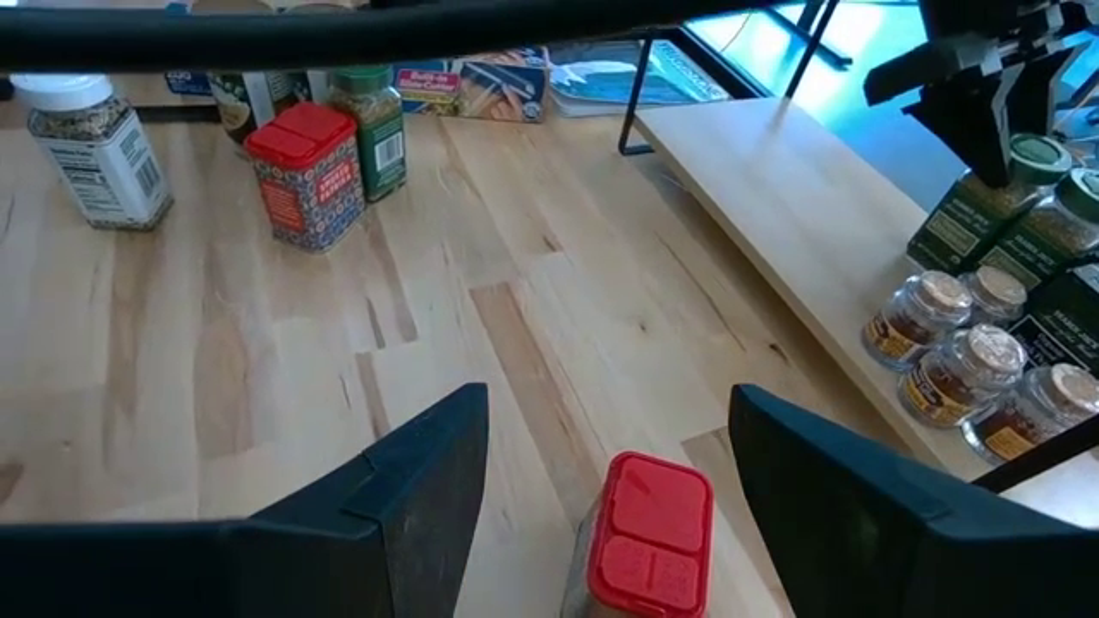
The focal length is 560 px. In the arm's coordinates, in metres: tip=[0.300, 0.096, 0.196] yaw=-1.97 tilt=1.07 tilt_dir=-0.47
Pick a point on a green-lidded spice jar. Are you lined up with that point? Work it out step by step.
Green-lidded spice jar: pixel (1051, 237)
Where the gripper would land if it went straight down: below the picture
Error right in the picture ≈ 0.309 m
Error up in the picture ≈ 0.203 m
Picture right, in the arm's axes = (cos(yaw), sin(yaw)) = (cos(-1.97), sin(-1.97)) = (-0.389, -0.921)
Picture up, in the arm's axes = (-sin(yaw), cos(yaw)) = (0.921, -0.389)
Move = error right · picture right + error up · picture up = 0.309 · (-0.389, -0.921) + 0.203 · (0.921, -0.389) = (0.067, -0.364) m
Target = tip + move = (0.300, 0.096) + (0.067, -0.364) = (0.367, -0.268) m
Distance to move = √(0.067² + (-0.364)²) = 0.370 m
Lined up (within 0.02 m)? 0.370 ≥ 0.02, so no
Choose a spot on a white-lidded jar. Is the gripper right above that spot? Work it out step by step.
White-lidded jar: pixel (81, 122)
Where the gripper would land if it went straight down: below the picture
Error right in the picture ≈ -0.289 m
Error up in the picture ≈ 0.244 m
Picture right, in the arm's axes = (cos(yaw), sin(yaw)) = (cos(-1.97), sin(-1.97)) = (-0.389, -0.921)
Picture up, in the arm's axes = (-sin(yaw), cos(yaw)) = (0.921, -0.389)
Move = error right · picture right + error up · picture up = -0.289 · (-0.389, -0.921) + 0.244 · (0.921, -0.389) = (0.337, 0.171) m
Target = tip + move = (0.300, 0.096) + (0.337, 0.171) = (0.637, 0.267) m
Distance to move = √(0.337² + 0.171²) = 0.378 m
Lined up (within 0.02 m)? 0.378 ≥ 0.02, so no
